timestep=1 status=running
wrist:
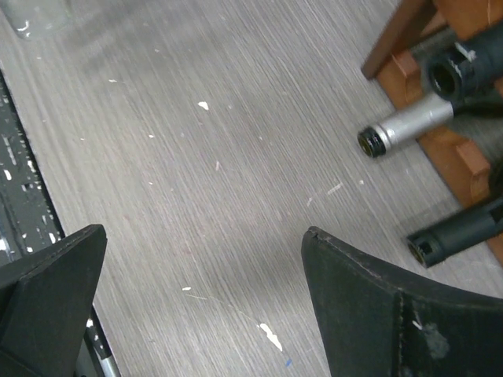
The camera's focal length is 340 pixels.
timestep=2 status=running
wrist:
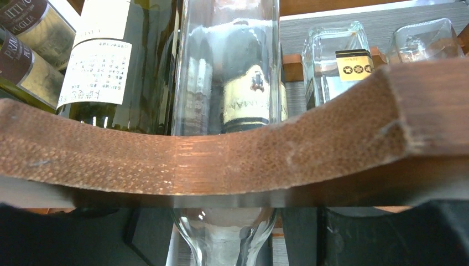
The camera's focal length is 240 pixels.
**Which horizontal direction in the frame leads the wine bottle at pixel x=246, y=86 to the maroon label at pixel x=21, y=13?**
left

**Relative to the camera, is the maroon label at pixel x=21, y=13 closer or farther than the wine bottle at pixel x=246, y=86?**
farther

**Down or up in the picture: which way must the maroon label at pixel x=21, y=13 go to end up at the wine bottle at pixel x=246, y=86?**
down

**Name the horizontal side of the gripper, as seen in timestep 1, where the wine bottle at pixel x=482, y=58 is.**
right

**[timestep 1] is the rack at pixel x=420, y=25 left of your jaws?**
no

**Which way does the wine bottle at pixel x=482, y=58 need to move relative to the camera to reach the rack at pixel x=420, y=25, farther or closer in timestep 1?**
farther

